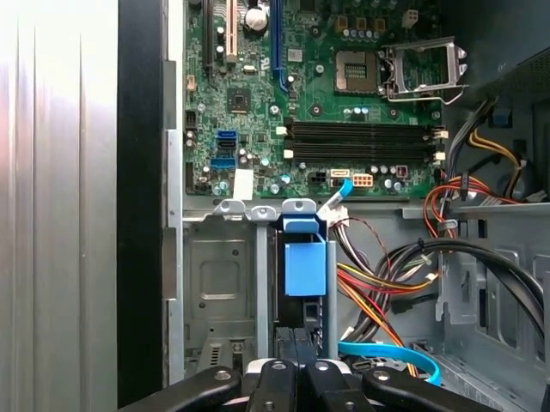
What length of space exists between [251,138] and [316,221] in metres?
0.158

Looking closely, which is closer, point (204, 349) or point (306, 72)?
point (204, 349)

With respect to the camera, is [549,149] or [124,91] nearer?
[124,91]

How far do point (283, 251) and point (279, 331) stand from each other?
0.126ft

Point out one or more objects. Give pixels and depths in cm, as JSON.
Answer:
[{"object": "disk", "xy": [305, 266], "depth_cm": 16.9}]

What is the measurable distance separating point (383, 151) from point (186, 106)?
185mm

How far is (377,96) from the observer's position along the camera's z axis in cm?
32.1

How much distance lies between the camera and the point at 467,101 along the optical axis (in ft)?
1.068

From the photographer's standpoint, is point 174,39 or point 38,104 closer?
point 174,39

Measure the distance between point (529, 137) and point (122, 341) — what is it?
40.7cm

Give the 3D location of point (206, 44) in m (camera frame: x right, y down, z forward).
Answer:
(-0.061, -0.148, 0.300)

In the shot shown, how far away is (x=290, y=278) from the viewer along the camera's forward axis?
0.551 feet

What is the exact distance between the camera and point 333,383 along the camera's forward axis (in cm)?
10.0

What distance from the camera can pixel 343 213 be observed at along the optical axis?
0.316 metres

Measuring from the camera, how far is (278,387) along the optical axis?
0.097 metres

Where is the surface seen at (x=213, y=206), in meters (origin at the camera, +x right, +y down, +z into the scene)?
(-0.055, -0.004, 0.306)

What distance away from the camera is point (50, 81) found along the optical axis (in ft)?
1.010

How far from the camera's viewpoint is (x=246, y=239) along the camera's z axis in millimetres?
319
